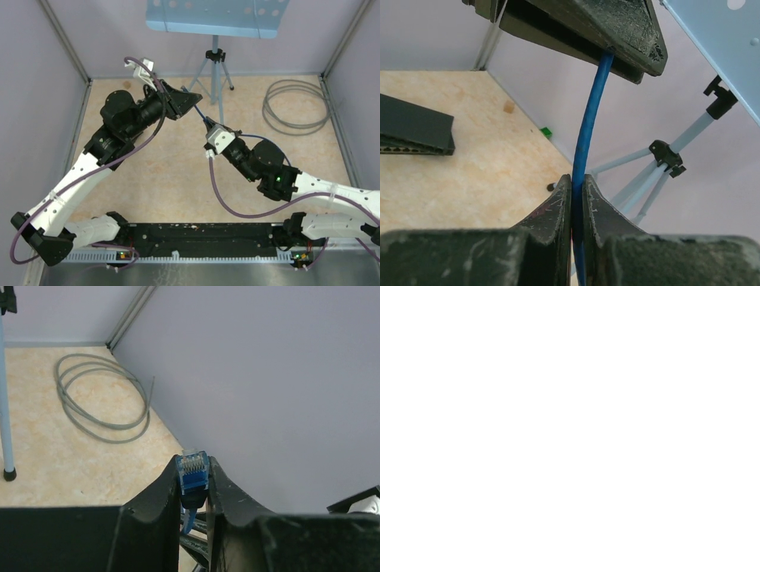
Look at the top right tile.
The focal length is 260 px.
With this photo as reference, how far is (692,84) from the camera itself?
0.585 metres

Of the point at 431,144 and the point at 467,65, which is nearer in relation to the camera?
the point at 431,144

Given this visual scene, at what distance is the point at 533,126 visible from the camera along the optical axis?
804 millimetres

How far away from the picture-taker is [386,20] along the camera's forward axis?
614 mm

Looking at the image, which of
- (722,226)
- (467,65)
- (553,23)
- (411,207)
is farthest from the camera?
(467,65)

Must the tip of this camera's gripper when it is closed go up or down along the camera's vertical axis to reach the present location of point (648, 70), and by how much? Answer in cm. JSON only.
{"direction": "up", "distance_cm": 5.6}

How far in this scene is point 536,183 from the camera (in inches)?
25.47

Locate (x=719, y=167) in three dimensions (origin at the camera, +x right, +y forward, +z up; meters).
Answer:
(0.360, 0.593, -0.059)

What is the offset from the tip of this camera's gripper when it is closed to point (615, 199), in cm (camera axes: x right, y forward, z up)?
(8.7, 36.2, -9.2)

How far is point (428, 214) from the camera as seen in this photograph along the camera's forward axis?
456mm

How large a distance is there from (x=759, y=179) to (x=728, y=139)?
11.3cm

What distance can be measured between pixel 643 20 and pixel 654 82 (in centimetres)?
55.5

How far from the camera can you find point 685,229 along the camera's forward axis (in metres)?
0.665

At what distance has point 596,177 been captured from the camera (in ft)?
1.841

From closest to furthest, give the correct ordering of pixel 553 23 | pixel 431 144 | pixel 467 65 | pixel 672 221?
pixel 553 23 < pixel 431 144 < pixel 672 221 < pixel 467 65

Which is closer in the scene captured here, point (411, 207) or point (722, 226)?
point (411, 207)

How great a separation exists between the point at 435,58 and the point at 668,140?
2.311 ft

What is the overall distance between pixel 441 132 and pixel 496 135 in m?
0.170

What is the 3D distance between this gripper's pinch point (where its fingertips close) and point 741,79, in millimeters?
293

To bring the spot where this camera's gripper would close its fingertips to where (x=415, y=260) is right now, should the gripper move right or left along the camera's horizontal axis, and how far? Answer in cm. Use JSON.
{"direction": "left", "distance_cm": 2.4}

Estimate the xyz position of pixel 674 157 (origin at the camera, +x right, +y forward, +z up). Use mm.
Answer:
(174, 416, -24)

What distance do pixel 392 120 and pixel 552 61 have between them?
443 mm

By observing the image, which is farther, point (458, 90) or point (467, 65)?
point (467, 65)

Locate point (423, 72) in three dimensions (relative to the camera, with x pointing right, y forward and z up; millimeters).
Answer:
(-388, 704, 185)

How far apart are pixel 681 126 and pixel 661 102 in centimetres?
7.7

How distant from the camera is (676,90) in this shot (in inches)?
23.90

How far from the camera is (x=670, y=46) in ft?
1.944
